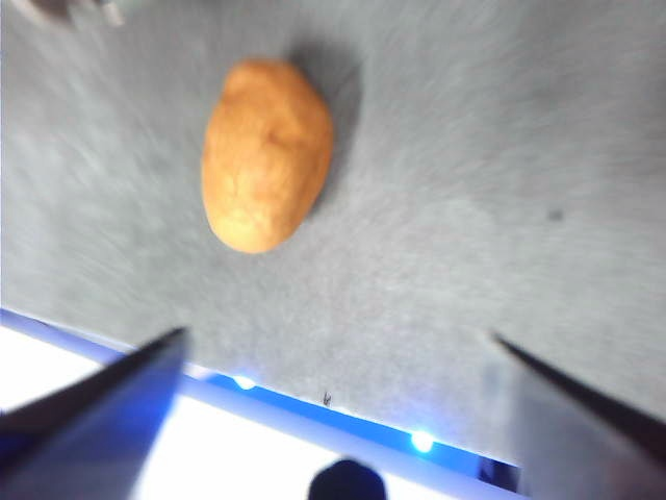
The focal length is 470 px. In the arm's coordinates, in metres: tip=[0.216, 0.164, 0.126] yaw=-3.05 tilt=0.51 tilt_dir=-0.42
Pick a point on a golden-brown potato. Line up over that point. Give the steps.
Golden-brown potato: at (267, 154)
Spot straight below the gripper: (441, 274)
Error right in the image ≈ -0.068 m
Error up in the image ≈ 0.056 m
Image right, in the arm's axes = (cos(yaw), sin(yaw)) = (cos(-3.05), sin(-3.05)) = (-0.996, -0.091)
Image up, in the arm's axes = (-sin(yaw), cos(yaw)) = (0.091, -0.996)
Move = error right * image right + error up * image up = -0.068 * (-0.996, -0.091) + 0.056 * (0.091, -0.996) = (0.073, -0.050) m
Goal = tip + move = (0.216, 0.164) + (0.073, -0.050) = (0.289, 0.114) m
Length of the move = sqrt(0.073^2 + (-0.050)^2) = 0.088 m
Lined up before moving (within 0.02 m)? 0.088 >= 0.02, so no
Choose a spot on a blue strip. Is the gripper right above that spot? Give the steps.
Blue strip: at (316, 413)
Spot straight below the gripper: (441, 274)
Error right in the image ≈ -0.074 m
Error up in the image ≈ -0.095 m
Image right, in the arm's axes = (cos(yaw), sin(yaw)) = (cos(-3.05), sin(-3.05)) = (-0.996, -0.091)
Image up, in the arm's axes = (-sin(yaw), cos(yaw)) = (0.091, -0.996)
Move = error right * image right + error up * image up = -0.074 * (-0.996, -0.091) + (-0.095) * (0.091, -0.996) = (0.065, 0.101) m
Goal = tip + move = (0.216, 0.164) + (0.065, 0.101) = (0.281, 0.265) m
Length of the move = sqrt(0.065^2 + 0.101^2) = 0.120 m
Lined up (within 0.02 m)? 0.120 >= 0.02, so no
